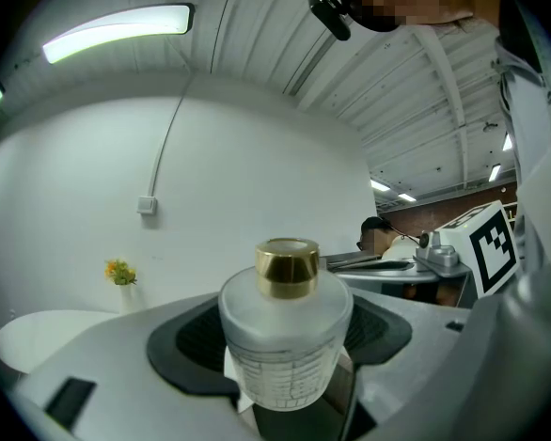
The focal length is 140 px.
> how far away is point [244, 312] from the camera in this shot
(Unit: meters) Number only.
0.08
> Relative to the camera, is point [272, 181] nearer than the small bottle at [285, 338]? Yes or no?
No.
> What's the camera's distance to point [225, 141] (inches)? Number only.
33
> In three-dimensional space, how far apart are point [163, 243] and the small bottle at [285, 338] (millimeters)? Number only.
818
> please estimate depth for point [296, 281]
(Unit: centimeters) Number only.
8
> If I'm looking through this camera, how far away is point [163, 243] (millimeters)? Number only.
631
